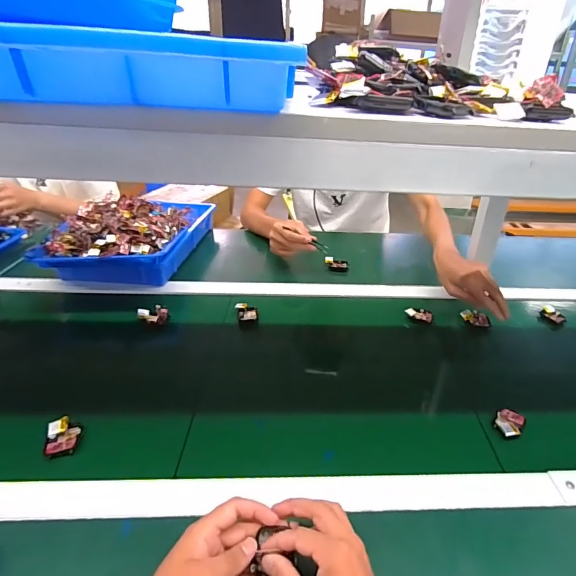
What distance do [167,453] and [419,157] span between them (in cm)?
47.0

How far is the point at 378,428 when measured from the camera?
586 mm

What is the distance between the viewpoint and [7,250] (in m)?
0.909

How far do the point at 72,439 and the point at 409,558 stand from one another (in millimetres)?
421

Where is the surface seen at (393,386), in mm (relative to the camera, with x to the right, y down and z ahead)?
(323, 289, 1165)

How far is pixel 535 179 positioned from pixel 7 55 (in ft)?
1.204

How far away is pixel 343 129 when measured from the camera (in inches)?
10.93

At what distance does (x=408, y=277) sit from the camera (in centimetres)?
112.4

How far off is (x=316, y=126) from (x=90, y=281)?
705 mm

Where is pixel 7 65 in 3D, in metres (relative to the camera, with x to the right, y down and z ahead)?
(-0.162, -0.132, 0.241)

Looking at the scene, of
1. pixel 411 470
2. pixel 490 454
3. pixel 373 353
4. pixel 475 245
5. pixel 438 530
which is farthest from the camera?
pixel 373 353

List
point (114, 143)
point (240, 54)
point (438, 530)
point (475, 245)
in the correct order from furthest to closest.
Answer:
point (475, 245) → point (438, 530) → point (114, 143) → point (240, 54)

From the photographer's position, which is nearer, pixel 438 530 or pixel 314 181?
pixel 314 181

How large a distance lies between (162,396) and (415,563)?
0.557 m

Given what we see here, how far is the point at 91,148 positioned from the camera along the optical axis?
0.918ft

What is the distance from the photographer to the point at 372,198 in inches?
42.38

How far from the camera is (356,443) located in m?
0.591

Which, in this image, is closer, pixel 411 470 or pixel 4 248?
pixel 411 470

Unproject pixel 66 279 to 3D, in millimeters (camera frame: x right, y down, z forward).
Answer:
(-441, -22, 855)

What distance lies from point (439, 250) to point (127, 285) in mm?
639

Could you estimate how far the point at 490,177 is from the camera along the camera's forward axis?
11.54 inches

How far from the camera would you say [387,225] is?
3.939 ft

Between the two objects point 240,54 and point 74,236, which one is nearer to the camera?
point 240,54
